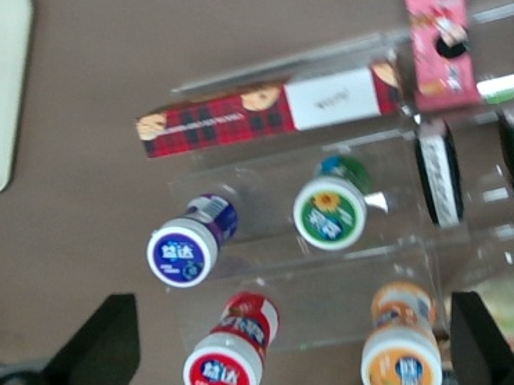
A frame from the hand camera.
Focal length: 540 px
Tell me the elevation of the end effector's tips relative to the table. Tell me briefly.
I'd estimate 0.415 m.

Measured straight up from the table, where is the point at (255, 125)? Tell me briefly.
It's 0.111 m up.

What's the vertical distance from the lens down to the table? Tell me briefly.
The camera is at 0.554 m.

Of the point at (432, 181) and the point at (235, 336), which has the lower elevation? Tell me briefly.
It's the point at (432, 181).

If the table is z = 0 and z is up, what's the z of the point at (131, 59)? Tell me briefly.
It's 0.000 m up.

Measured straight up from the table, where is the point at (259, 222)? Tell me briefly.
It's 0.054 m up.

